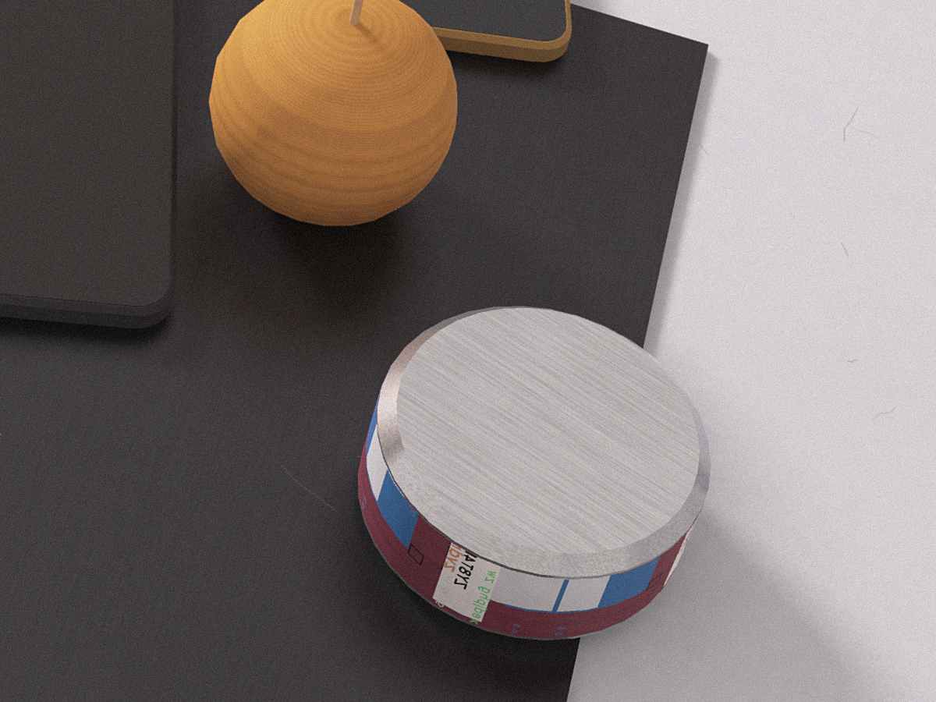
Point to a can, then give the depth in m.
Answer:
[532,472], 0.706 m

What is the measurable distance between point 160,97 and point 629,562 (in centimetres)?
20.0

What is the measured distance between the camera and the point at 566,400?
0.723m

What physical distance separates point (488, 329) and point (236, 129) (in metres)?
0.088

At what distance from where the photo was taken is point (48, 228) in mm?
760

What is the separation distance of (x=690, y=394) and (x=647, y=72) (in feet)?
0.396

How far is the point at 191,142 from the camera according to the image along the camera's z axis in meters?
0.802

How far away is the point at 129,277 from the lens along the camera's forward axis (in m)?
0.755

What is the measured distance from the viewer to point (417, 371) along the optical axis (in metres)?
0.719

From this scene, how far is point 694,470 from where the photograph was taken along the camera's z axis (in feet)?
2.354

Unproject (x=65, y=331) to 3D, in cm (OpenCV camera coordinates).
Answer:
(-10.4, -0.5, 75.0)

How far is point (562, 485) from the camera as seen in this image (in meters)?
0.706

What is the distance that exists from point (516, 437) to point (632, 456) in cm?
2.9

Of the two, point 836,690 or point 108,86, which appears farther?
point 108,86

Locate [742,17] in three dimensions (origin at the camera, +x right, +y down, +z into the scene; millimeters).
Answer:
(84, -102, 887)

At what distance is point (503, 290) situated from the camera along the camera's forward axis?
0.791 m

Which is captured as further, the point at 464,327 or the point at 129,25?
the point at 129,25

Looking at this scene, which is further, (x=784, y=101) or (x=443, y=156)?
(x=784, y=101)
